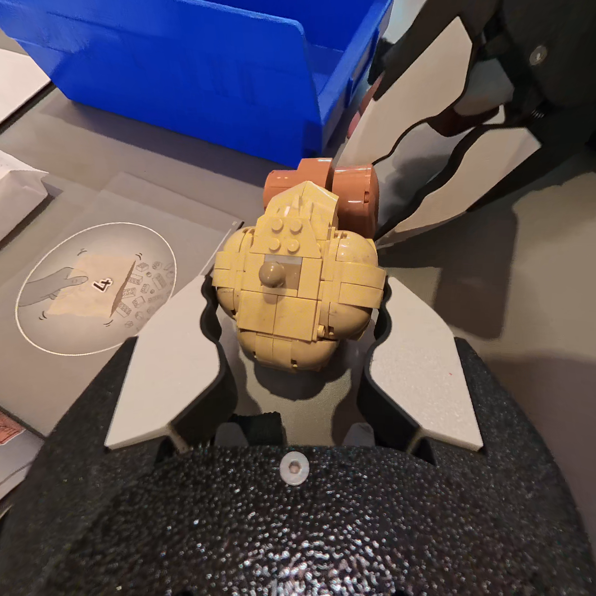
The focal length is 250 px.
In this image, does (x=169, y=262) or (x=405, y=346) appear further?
(x=169, y=262)

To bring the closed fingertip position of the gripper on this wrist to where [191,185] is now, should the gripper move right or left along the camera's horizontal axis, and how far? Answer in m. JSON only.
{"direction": "left", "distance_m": 0.093}

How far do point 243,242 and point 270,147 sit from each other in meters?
0.146

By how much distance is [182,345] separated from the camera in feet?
0.266

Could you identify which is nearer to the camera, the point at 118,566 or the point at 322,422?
the point at 118,566

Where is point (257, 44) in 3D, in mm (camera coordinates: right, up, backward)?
(-23, 143, -141)

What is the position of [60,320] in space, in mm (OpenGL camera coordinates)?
(-164, -15, -172)

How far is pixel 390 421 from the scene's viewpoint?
0.215 ft

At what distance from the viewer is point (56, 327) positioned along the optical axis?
17.0 centimetres

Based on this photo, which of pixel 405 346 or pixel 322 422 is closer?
pixel 405 346

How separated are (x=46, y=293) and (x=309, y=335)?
0.204 meters

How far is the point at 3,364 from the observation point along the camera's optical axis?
161 millimetres

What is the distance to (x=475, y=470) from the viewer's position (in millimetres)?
53

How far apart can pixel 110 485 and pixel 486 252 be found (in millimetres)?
247

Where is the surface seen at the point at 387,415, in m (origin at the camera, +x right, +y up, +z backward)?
(0.024, -0.031, -0.066)

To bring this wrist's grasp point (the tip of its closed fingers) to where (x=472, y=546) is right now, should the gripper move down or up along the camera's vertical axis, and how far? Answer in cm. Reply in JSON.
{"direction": "down", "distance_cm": 5.1}

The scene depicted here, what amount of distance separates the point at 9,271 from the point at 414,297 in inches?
11.11

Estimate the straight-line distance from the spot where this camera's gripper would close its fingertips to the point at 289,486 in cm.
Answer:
10.6

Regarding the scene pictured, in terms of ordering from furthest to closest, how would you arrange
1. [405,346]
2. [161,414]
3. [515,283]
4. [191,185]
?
[191,185], [515,283], [405,346], [161,414]

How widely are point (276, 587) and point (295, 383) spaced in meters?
0.126

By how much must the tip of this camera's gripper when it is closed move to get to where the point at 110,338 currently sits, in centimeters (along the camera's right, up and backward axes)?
(-12.4, -3.8, -2.5)

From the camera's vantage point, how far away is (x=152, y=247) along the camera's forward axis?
196 mm

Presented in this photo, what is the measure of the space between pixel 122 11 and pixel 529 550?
28.8 cm

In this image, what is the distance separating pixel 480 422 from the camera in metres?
0.061

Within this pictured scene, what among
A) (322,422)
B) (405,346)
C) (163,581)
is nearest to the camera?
(163,581)

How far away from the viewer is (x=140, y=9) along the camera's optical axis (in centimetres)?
14.9

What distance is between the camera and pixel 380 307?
0.343 feet
